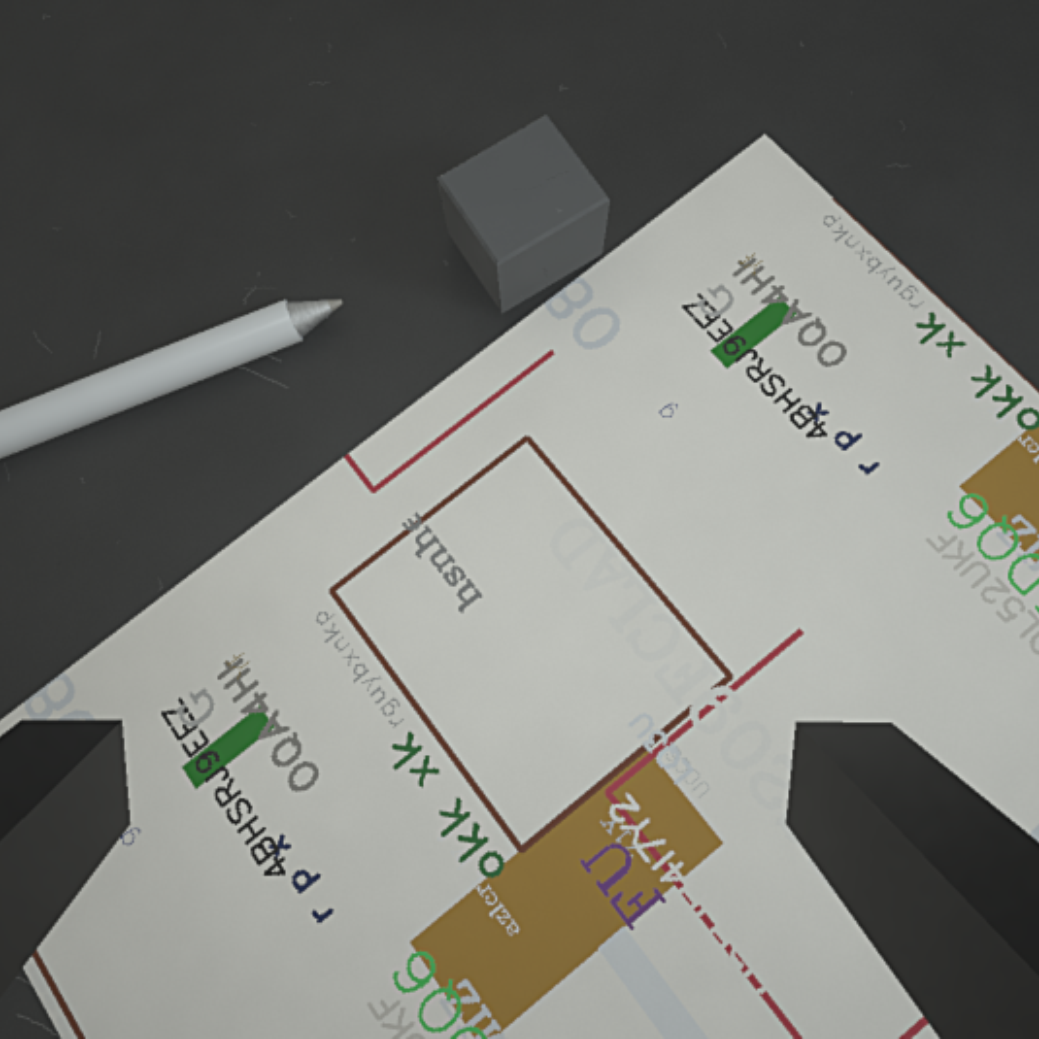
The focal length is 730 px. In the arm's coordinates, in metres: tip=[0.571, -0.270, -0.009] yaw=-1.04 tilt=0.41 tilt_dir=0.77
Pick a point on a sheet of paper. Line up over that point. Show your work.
Sheet of paper: pixel (626, 667)
Where the gripper would land: (498, 726)
Offset right in the picture ≈ 0.033 m
Offset up in the picture ≈ 0.014 m
Picture right, in the arm's axes = (cos(yaw), sin(yaw)) = (cos(-1.04), sin(-1.04)) = (0.506, -0.862)
Picture up, in the arm's axes = (-sin(yaw), cos(yaw)) = (0.862, 0.506)
Move = offset right * picture right + offset up * picture up = 0.033 * (0.506, -0.862) + 0.014 * (0.862, 0.506) = (0.029, -0.021) m
Goal = tip + move = (0.571, -0.270) + (0.029, -0.021) = (0.600, -0.291) m
Length of the move = sqrt(0.029^2 + (-0.021)^2) = 0.036 m
Already lined up (within 0.02 m)? 0.036 >= 0.02, so no
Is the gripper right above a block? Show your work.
Block: pixel (525, 212)
Where the gripper would land: (498, 726)
Offset right in the picture ≈ 0.009 m
Offset up in the picture ≈ 0.128 m
Picture right, in the arm's axes = (cos(yaw), sin(yaw)) = (cos(-1.04), sin(-1.04)) = (0.506, -0.862)
Picture up, in the arm's axes = (-sin(yaw), cos(yaw)) = (0.862, 0.506)
Move = offset right * picture right + offset up * picture up = 0.009 * (0.506, -0.862) + 0.128 * (0.862, 0.506) = (0.115, 0.057) m
Goal = tip + move = (0.571, -0.270) + (0.115, 0.057) = (0.686, -0.213) m
Length of the move = sqrt(0.115^2 + 0.057^2) = 0.128 m
Lined up (within 0.02 m)? 0.128 >= 0.02, so no
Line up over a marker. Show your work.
Marker: pixel (117, 389)
Where the gripper would land: (498, 726)
Offset right in the picture ≈ -0.105 m
Offset up in the picture ≈ 0.090 m
Picture right, in the arm's axes = (cos(yaw), sin(yaw)) = (cos(-1.04), sin(-1.04)) = (0.506, -0.862)
Picture up, in the arm's axes = (-sin(yaw), cos(yaw)) = (0.862, 0.506)
Move = offset right * picture right + offset up * picture up = -0.105 * (0.506, -0.862) + 0.090 * (0.862, 0.506) = (0.024, 0.136) m
Goal = tip + move = (0.571, -0.270) + (0.024, 0.136) = (0.595, -0.134) m
Length of the move = sqrt(0.024^2 + 0.136^2) = 0.138 m
Already lined up (within 0.02 m)? 0.138 >= 0.02, so no
